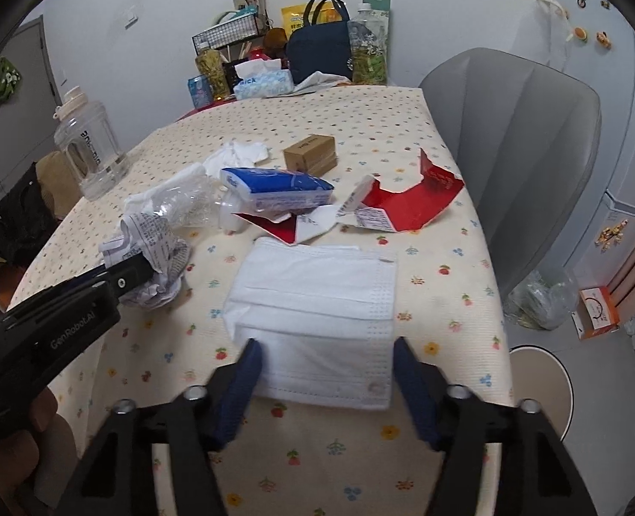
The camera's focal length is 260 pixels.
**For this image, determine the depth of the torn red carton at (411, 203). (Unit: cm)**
20 centimeters

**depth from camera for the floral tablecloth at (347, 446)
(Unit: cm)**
9 centimeters

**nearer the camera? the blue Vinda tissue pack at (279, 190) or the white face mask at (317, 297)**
the white face mask

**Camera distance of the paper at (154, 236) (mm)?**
148 millimeters

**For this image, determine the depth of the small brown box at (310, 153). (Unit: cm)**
22 centimeters

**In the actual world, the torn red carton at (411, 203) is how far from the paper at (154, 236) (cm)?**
19 centimeters

